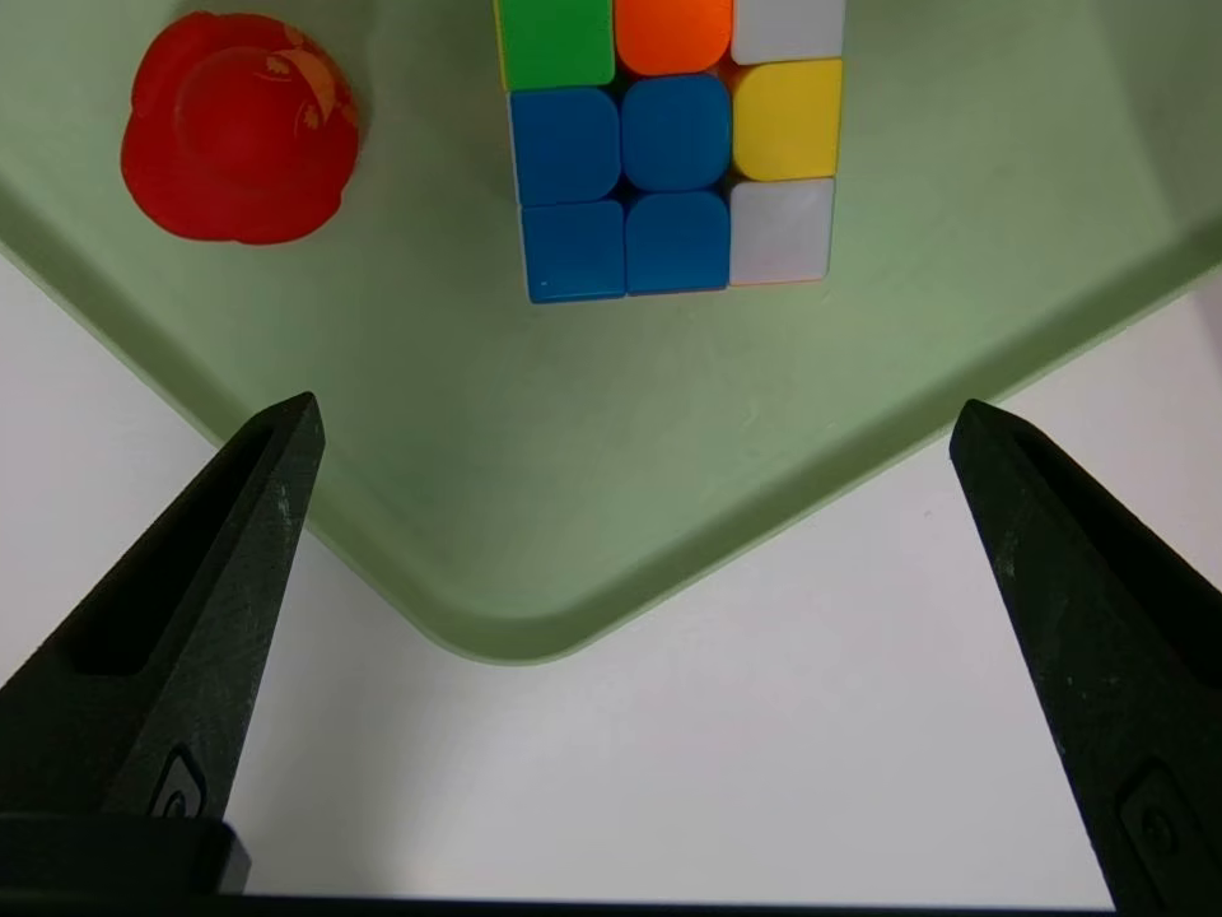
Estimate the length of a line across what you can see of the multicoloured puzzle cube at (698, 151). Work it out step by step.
Actual size ≈ 5.5 cm
Opposite edges: (514, 151), (838, 151)
Apparent size = 838 - 514 = 324 px
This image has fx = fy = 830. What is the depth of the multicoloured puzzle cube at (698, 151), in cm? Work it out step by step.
Depth = focal length · actual size / apparent size = 830 · 5.5 / 324 = 14.1 cm
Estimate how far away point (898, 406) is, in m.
0.226
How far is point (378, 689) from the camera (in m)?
0.274
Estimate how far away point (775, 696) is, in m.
0.279
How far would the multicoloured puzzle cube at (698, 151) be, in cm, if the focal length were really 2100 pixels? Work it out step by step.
Depth = focal length · actual size / apparent size = 2100 · 5.5 / 324 = 35.6 cm
